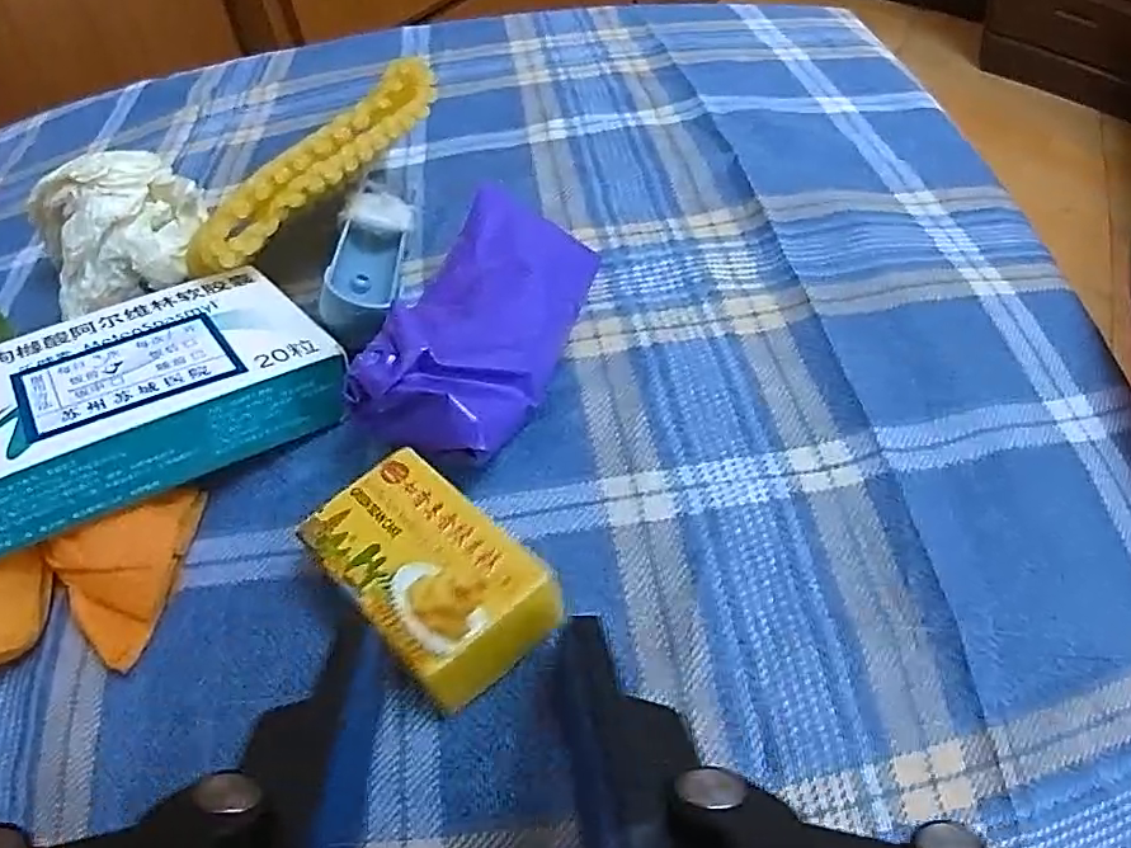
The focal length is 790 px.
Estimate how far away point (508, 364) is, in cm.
15.2
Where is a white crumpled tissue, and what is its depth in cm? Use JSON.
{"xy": [114, 221], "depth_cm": 20.4}
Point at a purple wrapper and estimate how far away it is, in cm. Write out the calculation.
Pixel: (476, 335)
Opposite edges: (417, 294), (547, 390)
Size in pixels = sqrt((547 - 417)^2 + (390 - 294)^2) = 162 px
Real size: about 3.3 cm
Distance from the camera = focal length * real size / size in pixels = 790 * 3.3 / 162 = 16.1 cm
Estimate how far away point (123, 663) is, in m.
0.139
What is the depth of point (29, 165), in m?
0.326
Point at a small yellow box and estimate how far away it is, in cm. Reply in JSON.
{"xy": [432, 576], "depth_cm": 12.4}
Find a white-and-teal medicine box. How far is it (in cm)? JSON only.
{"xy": [127, 411], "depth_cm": 14.1}
